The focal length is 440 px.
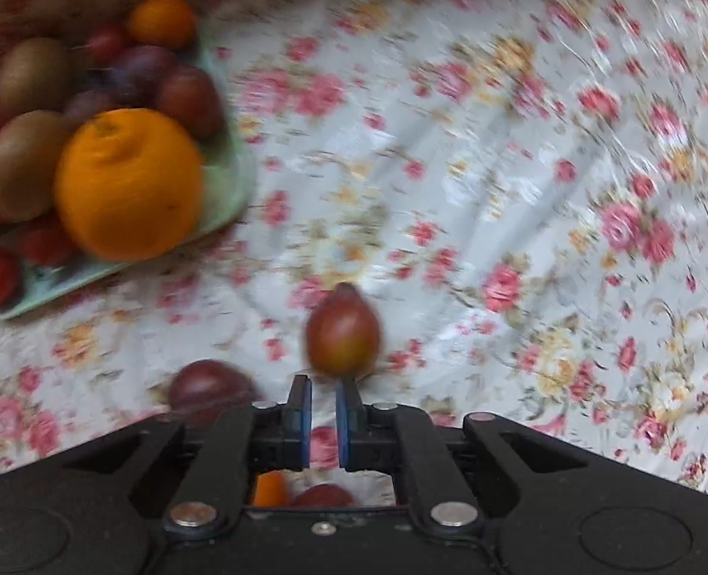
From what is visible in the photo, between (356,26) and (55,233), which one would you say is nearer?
(55,233)

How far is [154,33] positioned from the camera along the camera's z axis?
18.5 cm

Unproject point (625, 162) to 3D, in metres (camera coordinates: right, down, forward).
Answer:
(0.155, -0.069, 0.210)

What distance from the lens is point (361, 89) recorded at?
21.2 centimetres

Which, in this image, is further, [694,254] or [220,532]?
[694,254]

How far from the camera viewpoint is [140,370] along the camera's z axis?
0.196 metres

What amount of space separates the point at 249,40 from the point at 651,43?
0.880ft

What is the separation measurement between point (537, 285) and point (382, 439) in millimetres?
140

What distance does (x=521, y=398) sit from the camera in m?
0.197

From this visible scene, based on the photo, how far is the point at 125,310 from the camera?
199 millimetres

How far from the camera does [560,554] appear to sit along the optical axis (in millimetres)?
46

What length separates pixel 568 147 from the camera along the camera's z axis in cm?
20.9

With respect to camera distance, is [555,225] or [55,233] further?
[555,225]

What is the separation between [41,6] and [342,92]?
0.177 metres

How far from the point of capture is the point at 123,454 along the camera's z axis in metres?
0.072

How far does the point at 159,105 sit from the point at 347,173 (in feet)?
0.311

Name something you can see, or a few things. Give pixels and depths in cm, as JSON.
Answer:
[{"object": "floral tablecloth", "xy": [523, 184], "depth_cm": 20.7}, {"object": "pale green tray", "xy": [225, 166], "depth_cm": 20.0}, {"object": "plum", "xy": [343, 333], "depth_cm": 17.0}]

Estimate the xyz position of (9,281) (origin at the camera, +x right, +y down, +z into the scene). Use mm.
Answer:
(-183, -2, 184)
